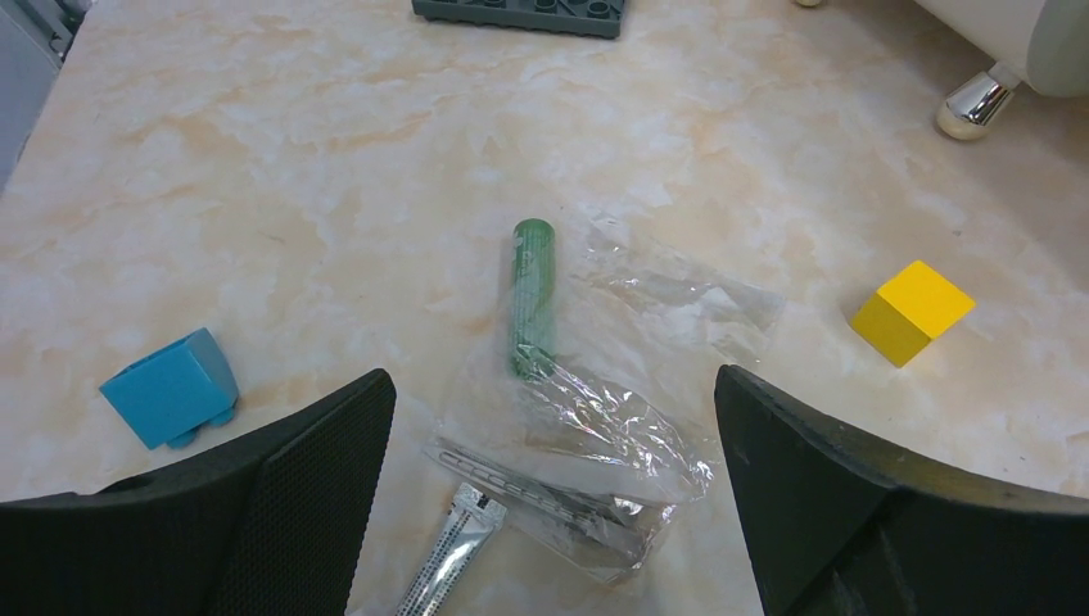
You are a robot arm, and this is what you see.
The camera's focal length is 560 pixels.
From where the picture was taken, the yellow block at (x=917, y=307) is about 19.7cm away.
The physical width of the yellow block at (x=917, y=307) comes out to 3.4cm.
